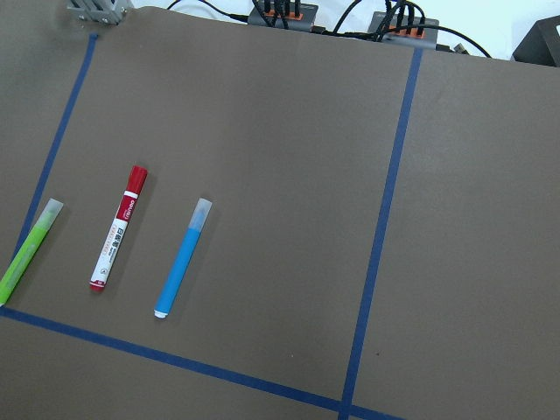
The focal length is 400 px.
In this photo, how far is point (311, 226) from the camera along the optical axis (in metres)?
0.436

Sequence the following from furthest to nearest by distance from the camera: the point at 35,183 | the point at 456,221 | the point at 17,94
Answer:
1. the point at 17,94
2. the point at 35,183
3. the point at 456,221

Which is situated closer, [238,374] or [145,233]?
[238,374]

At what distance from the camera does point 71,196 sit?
476 mm

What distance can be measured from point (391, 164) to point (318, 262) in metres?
0.134

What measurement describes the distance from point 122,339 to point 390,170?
34.1cm

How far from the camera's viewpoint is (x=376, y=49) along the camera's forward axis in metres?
0.475

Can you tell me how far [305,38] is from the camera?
48.9 cm

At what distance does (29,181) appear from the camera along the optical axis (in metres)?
0.486

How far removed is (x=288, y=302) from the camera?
420mm

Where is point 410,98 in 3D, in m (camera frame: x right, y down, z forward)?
(0.147, -0.125, 0.456)

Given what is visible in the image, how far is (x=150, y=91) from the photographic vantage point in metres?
0.496

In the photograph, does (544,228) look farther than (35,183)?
No

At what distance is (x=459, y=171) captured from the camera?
0.432m

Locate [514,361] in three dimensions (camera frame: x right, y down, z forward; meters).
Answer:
(0.223, 0.147, 0.384)

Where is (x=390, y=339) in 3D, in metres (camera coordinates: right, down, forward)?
(0.110, 0.131, 0.401)

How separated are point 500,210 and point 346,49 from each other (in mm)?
250

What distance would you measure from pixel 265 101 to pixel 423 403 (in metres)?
0.360

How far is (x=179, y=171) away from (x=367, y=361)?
11.41 inches

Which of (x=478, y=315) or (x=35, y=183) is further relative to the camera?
(x=35, y=183)

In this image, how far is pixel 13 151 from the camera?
49.8 cm

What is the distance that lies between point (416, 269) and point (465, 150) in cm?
14.1

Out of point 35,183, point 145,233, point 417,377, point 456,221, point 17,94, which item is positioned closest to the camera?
point 417,377
